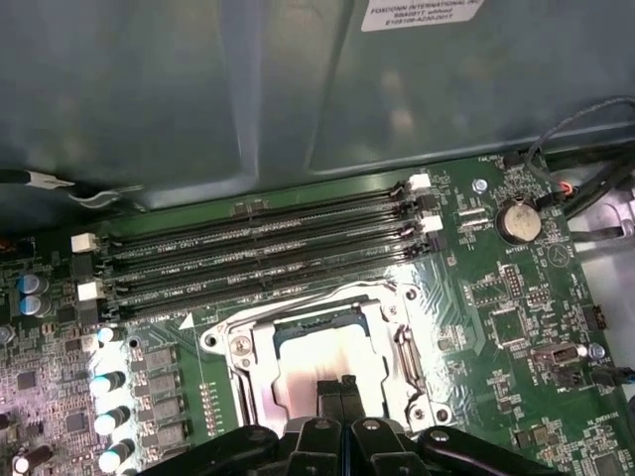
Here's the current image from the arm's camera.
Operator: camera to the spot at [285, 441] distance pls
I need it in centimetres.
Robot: 10.5
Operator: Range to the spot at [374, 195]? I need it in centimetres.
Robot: 19.2
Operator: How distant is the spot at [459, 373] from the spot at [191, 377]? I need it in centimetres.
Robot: 12.2
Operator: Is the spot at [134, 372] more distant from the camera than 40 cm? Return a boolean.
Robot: false
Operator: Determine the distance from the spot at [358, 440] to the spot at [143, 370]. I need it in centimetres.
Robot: 10.6
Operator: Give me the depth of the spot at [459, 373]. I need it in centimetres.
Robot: 18.4
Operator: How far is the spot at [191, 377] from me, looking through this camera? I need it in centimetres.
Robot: 16.8
